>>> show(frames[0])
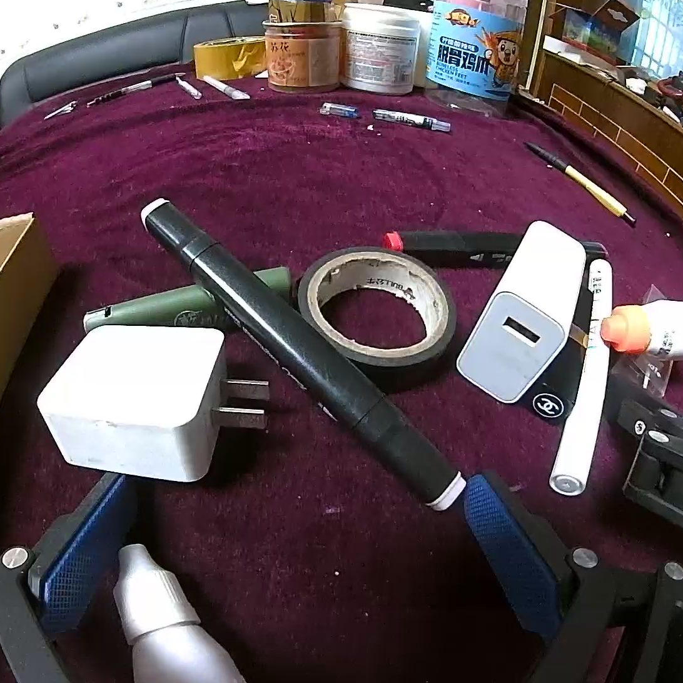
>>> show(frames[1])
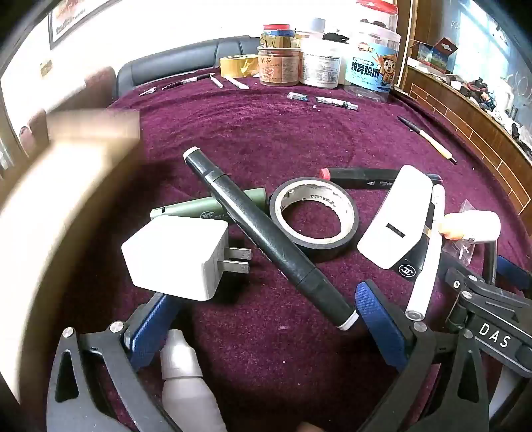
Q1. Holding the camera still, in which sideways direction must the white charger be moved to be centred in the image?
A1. Right

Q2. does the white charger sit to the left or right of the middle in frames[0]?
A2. Left

